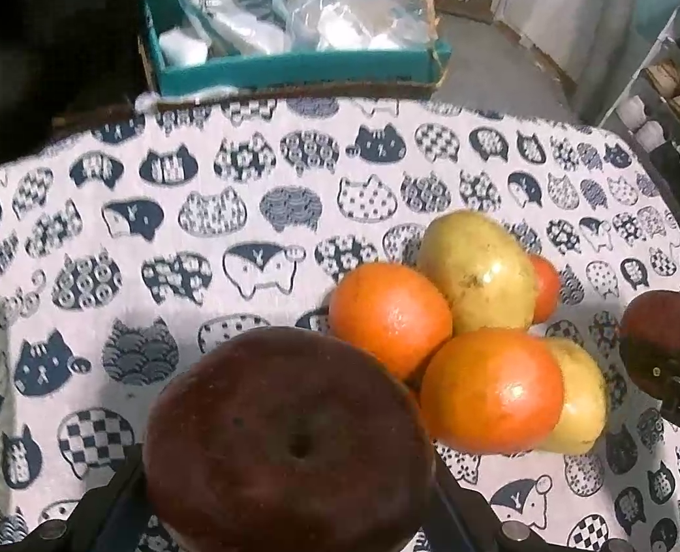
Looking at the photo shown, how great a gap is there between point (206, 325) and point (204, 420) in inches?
5.30

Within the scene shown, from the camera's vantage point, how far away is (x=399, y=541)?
0.07 m

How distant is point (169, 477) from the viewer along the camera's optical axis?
0.07m

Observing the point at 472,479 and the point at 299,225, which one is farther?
the point at 299,225

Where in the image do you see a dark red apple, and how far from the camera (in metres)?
(288, 457), 0.071 metres

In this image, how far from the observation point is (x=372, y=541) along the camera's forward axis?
6.9 centimetres

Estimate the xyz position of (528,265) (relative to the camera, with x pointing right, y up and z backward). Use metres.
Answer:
(0.103, 0.009, -0.203)

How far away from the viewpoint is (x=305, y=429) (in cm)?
7.5

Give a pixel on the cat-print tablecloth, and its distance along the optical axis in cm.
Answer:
(167, 216), 22.8 cm

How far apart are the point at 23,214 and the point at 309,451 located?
25.4 cm

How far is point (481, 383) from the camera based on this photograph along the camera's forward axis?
5.51 inches

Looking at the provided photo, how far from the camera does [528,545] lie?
0.06 meters

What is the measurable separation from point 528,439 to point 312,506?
0.377ft

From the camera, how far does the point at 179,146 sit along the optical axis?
249 mm

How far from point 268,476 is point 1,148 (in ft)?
2.69

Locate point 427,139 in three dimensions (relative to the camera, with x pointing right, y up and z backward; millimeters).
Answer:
(71, 109, -302)

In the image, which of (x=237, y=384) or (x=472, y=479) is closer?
(x=237, y=384)

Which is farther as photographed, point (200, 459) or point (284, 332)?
point (284, 332)

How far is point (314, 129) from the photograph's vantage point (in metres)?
0.28
